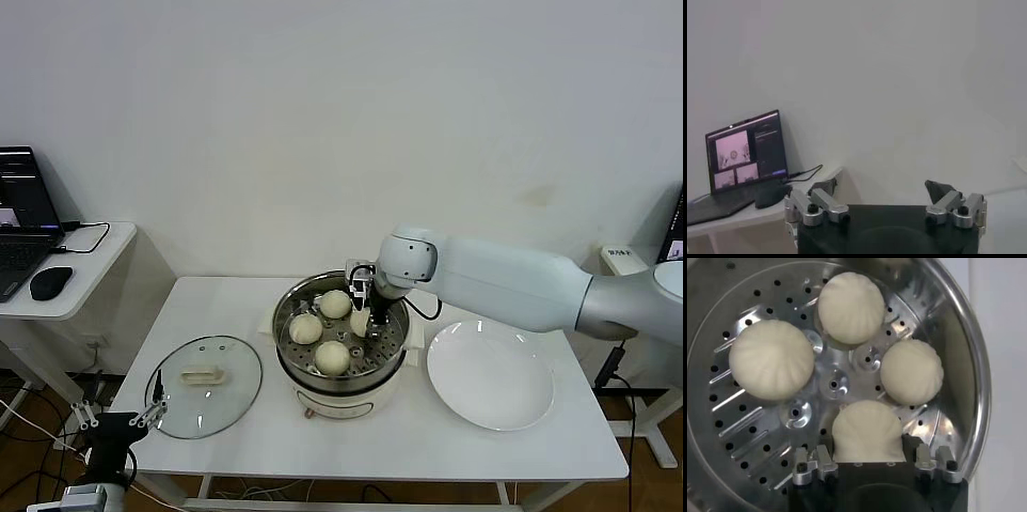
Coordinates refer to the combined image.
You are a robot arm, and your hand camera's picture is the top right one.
**Figure out whether point 991,90 or the laptop at 744,152 is nearer the camera.**
point 991,90

**Relative to the camera, is point 815,99 farther off than point 773,212?**
Yes

**Depth estimate for point 860,25, please. Answer in m. Digits only.**
0.750

**How far away does point 1000,214 sit from the point where this was shot (m)? Digits only.**
0.553

